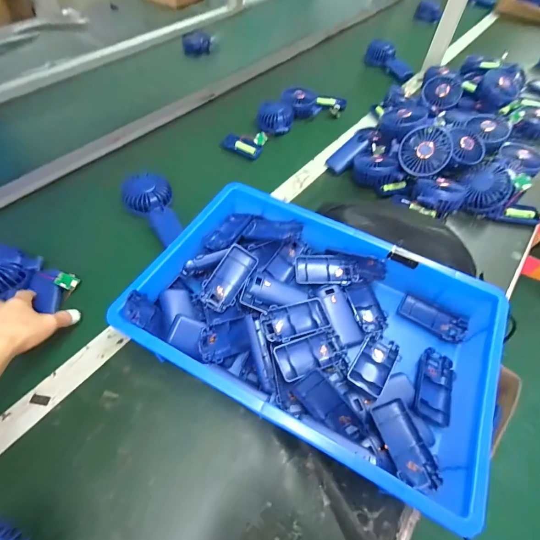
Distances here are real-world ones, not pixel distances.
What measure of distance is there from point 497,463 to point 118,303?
149.9 cm

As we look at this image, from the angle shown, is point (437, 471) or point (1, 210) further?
point (1, 210)

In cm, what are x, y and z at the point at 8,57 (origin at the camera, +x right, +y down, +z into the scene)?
(-74.3, -60.3, 90.8)

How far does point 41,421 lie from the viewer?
1.262 ft

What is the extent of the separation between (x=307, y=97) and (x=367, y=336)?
0.630 m

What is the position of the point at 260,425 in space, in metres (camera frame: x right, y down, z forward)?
(-0.012, 0.189, 0.389)

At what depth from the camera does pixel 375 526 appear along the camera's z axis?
33.8cm

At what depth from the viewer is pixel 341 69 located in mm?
1014

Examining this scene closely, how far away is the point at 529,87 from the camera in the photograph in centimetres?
88.5

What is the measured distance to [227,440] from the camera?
1.241ft

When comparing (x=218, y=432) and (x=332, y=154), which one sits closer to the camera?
(x=218, y=432)

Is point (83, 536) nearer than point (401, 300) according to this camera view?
Yes

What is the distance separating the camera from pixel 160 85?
107.6 centimetres

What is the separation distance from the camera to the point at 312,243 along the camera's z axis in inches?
20.23

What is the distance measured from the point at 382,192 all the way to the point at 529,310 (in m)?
1.177

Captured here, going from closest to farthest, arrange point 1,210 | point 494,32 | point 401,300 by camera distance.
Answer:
point 401,300 → point 1,210 → point 494,32

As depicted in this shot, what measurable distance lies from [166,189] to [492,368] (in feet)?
1.884

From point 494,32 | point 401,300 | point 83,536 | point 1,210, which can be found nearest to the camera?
point 83,536

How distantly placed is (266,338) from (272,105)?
58.7 cm

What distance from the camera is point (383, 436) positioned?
14.26 inches

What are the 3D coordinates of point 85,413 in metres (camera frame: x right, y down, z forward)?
(-0.227, 0.177, 0.392)

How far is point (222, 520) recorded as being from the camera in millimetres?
339

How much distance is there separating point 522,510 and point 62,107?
198.4cm
